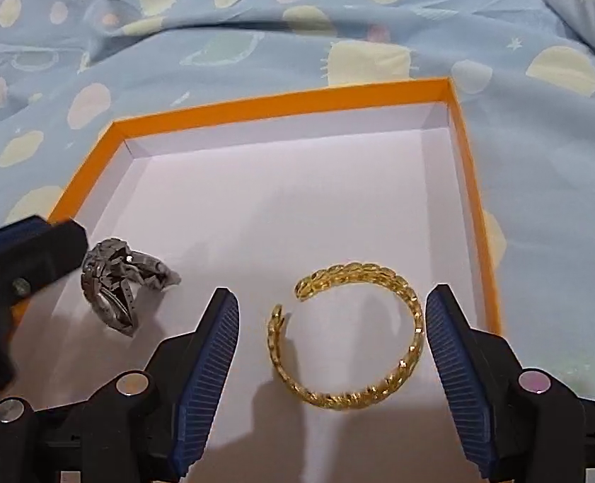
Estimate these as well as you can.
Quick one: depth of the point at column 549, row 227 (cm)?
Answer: About 16.4 centimetres.
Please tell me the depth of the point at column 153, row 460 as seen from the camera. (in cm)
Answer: Roughly 6.8 centimetres from the viewpoint.
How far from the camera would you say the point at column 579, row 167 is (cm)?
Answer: Looks like 17.8 centimetres.
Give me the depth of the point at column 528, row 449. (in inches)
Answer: It's roughly 2.4 inches from the lens.
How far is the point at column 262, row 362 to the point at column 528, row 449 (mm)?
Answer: Looks like 113 millimetres.
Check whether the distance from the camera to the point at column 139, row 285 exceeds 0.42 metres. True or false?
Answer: False.
